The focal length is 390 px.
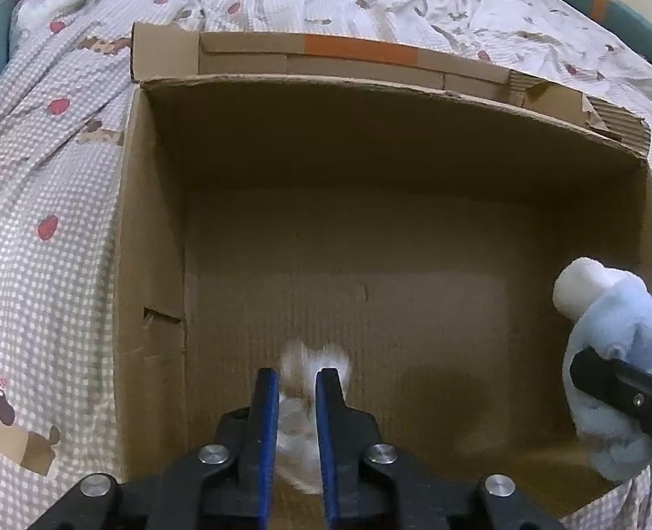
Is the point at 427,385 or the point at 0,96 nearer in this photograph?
the point at 427,385

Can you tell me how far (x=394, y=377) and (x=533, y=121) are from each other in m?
0.16

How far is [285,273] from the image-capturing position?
0.22 m

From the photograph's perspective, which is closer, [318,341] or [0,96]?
[318,341]

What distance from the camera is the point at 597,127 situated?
211mm

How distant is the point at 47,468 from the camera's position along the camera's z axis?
15.9cm

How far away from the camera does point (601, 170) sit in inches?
7.64

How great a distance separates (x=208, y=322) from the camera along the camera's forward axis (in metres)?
0.21

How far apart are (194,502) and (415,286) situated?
0.20 m

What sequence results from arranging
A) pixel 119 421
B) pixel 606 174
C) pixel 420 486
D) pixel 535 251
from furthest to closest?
pixel 535 251
pixel 606 174
pixel 119 421
pixel 420 486

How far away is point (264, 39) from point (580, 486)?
1.214 ft

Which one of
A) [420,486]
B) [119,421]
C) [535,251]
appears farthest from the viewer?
[535,251]

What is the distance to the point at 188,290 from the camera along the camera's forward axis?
21.0cm

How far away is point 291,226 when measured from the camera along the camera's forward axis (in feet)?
0.75

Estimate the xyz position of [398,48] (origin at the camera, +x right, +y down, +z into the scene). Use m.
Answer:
(0.065, -0.187, 0.293)

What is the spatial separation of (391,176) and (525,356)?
0.15m

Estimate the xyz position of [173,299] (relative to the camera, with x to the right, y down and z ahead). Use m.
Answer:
(-0.075, 0.017, 0.180)

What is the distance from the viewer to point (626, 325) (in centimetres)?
12.0

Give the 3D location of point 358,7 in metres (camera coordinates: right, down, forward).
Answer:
(0.066, -0.459, 0.575)

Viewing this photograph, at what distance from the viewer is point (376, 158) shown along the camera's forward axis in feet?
0.64

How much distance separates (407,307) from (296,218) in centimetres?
8.6

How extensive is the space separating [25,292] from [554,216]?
40.1 centimetres

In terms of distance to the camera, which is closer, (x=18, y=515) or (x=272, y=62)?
(x=18, y=515)
